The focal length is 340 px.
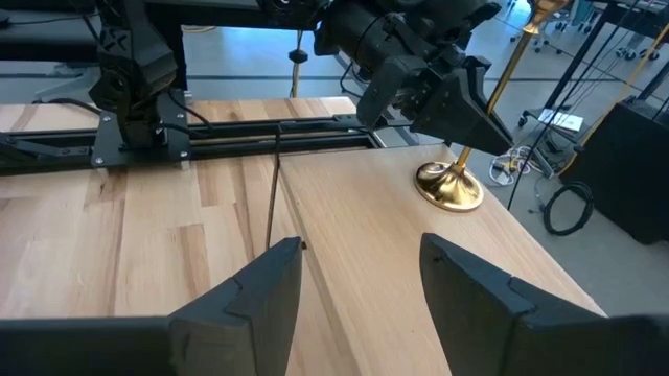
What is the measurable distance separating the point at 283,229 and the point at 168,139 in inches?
8.95

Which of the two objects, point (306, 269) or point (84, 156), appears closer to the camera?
point (306, 269)

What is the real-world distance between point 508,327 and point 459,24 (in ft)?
0.85

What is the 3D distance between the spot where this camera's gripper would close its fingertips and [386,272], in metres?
0.14

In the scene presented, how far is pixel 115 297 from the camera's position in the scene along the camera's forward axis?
1.137ft

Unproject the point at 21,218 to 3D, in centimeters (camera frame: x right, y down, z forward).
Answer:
(-36.5, 3.5, 39.6)

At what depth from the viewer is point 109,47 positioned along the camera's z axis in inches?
15.03

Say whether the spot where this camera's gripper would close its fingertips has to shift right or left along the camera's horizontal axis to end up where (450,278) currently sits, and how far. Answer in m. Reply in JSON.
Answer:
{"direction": "right", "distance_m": 0.019}

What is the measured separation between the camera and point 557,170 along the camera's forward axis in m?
2.24

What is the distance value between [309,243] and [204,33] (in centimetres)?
356.2

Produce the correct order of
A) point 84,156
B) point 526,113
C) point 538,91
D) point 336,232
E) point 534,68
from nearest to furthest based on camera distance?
1. point 336,232
2. point 84,156
3. point 526,113
4. point 538,91
5. point 534,68

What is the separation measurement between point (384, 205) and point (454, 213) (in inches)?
2.57

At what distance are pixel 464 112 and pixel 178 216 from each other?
1.179 feet

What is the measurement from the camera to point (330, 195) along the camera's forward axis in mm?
294

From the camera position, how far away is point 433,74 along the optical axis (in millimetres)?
258

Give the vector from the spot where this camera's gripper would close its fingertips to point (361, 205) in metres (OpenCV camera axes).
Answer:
(0.014, -0.005, 0.182)

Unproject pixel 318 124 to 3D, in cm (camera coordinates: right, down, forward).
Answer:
(-2.5, -11.7, 62.0)

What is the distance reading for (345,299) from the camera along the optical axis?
0.22m

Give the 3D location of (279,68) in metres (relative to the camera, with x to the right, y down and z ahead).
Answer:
(-0.451, -1.042, 2.927)

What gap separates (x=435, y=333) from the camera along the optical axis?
21.4 centimetres

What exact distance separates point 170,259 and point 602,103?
3.90 m

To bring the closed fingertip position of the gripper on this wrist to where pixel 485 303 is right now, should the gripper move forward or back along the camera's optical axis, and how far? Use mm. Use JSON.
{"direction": "back", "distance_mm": 39}

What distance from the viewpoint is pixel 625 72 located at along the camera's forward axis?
367.5 centimetres

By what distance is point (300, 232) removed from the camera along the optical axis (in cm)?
26.5

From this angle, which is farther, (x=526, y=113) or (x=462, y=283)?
(x=526, y=113)

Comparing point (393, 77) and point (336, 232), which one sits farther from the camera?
point (336, 232)

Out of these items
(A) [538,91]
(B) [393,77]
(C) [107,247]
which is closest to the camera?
(B) [393,77]
